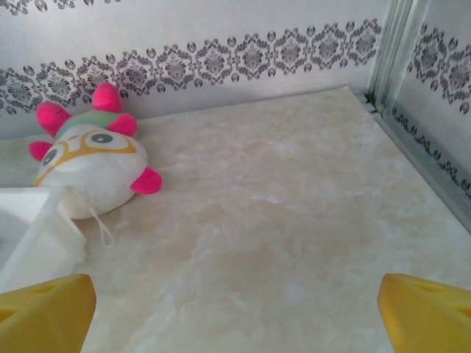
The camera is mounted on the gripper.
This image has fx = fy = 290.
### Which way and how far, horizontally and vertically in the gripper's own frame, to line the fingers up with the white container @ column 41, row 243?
0.165 m left, 0.083 m down

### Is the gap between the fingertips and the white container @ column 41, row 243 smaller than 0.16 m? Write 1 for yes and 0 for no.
0

